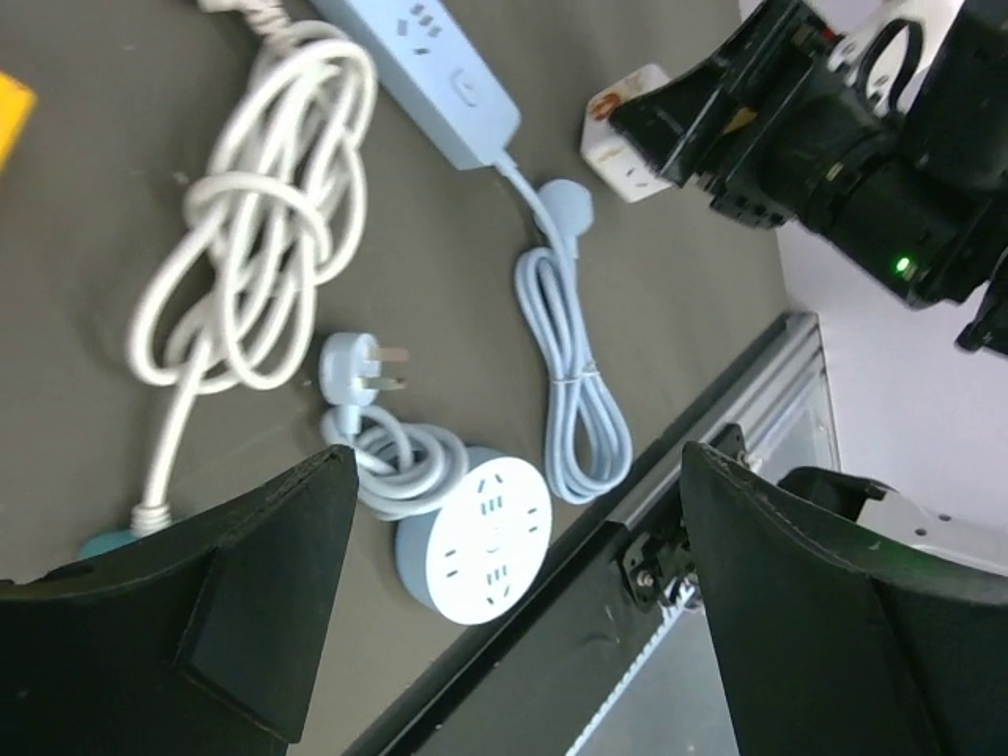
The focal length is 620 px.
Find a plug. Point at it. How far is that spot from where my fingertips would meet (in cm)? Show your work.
Where the fingertips would meet: at (515, 458), depth ≈ 14.9 cm
Plug: at (352, 378), depth ≈ 29.2 cm
Ahead = object depth - fingertip depth = 29.2 - 14.9 = 14.3 cm
Right of the fingertips ≈ -7.7 cm
Down from the fingertips ≈ -1.9 cm
Straight-line distance = √(ahead² + right² + down²) = √(14.3² + (-7.7)² + (-1.9)²) = 16.4 cm
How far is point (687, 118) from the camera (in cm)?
33.1
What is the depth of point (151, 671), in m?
0.07
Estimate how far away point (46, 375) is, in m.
0.24
